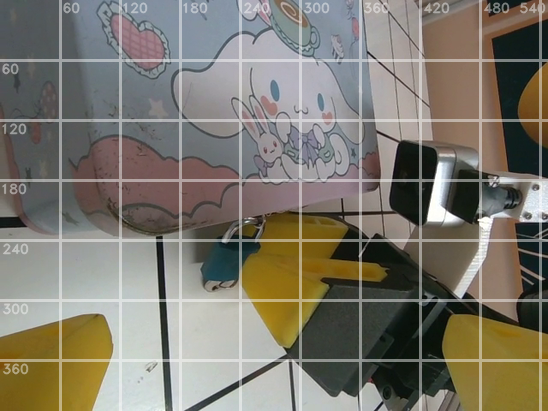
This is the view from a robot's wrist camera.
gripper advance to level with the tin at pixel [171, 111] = 2.6 centimetres
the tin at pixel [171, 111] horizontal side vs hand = Left
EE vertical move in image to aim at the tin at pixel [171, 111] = Up
